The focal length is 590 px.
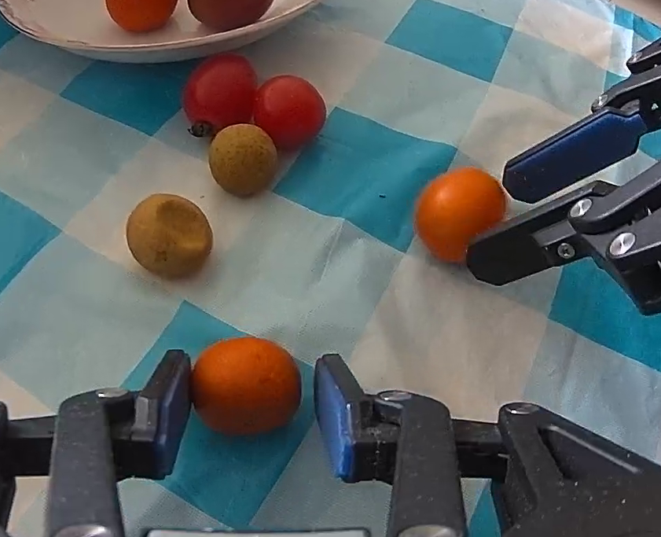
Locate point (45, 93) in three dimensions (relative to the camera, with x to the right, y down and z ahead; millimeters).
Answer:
(-126, -78, 232)

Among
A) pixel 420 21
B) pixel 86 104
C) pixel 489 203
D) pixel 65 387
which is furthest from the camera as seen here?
pixel 420 21

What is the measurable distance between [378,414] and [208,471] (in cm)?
6.7

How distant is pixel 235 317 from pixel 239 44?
4.74 inches

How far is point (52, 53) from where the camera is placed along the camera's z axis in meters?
0.249

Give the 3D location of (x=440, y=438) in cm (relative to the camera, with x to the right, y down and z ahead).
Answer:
(1.8, 2.8, 9.2)

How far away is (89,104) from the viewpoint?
231mm

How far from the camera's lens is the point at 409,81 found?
257 millimetres

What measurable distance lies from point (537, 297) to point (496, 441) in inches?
4.31

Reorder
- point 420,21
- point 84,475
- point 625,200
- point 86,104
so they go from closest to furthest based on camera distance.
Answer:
point 84,475
point 625,200
point 86,104
point 420,21

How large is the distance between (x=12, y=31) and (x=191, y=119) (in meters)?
0.133

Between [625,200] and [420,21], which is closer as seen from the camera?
[625,200]

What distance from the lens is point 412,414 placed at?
102 mm

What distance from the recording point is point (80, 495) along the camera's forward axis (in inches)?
2.69

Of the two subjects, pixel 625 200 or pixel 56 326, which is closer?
pixel 625 200

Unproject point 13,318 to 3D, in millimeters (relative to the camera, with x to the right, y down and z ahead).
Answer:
(-104, 18, 174)

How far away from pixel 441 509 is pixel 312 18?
26.1 centimetres

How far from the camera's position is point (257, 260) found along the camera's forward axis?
0.648ft

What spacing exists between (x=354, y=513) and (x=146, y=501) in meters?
0.058

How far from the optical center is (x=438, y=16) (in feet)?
0.948

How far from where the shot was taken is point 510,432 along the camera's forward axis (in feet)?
0.305

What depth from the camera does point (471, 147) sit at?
0.236 meters

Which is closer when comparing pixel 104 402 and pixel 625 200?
pixel 104 402
